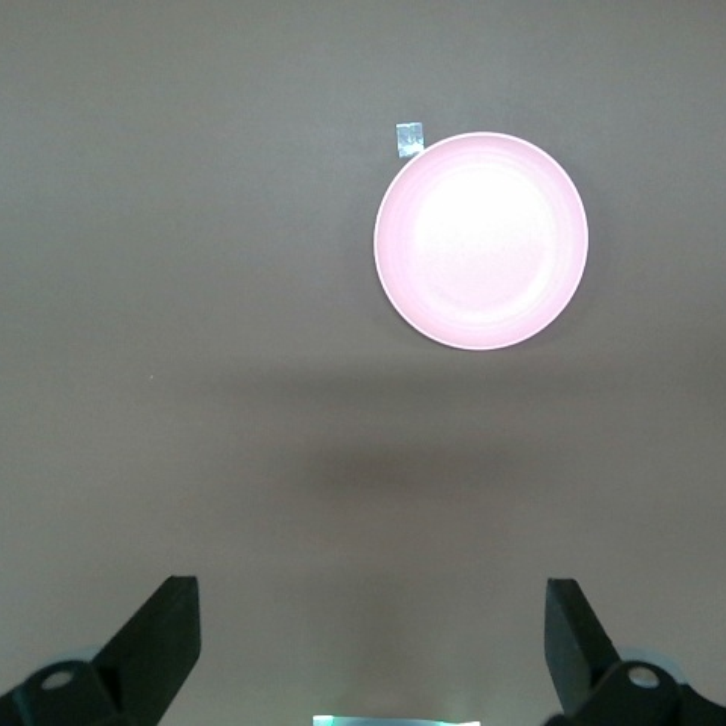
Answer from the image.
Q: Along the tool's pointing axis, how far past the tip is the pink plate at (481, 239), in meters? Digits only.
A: 0.409
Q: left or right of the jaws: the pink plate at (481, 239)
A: right
